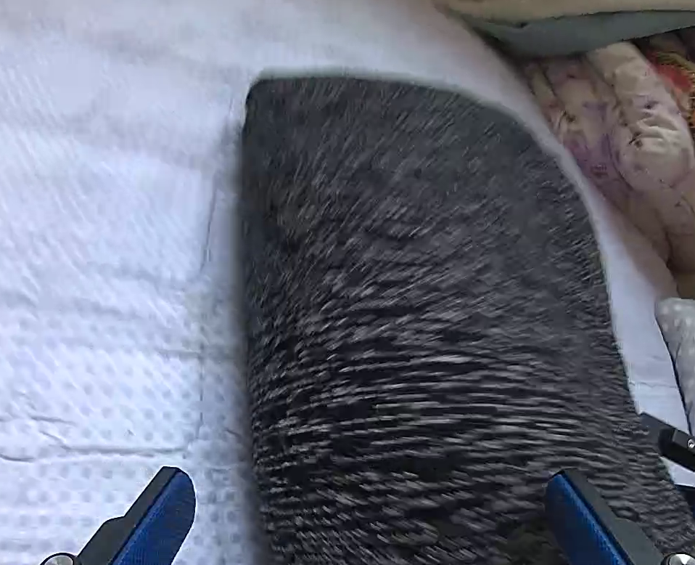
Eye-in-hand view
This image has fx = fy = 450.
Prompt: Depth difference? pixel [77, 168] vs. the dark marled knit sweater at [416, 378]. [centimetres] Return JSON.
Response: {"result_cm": 4.9}

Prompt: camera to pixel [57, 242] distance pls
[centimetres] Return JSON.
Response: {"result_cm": 15.4}

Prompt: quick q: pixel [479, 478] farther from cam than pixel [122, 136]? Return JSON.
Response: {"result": false}

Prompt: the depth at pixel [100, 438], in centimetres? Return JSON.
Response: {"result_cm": 13.0}

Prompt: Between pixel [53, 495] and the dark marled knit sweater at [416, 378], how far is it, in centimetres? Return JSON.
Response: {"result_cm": 12.7}

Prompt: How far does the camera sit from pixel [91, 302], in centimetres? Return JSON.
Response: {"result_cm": 15.2}

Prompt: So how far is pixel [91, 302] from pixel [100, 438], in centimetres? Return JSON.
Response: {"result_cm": 5.2}

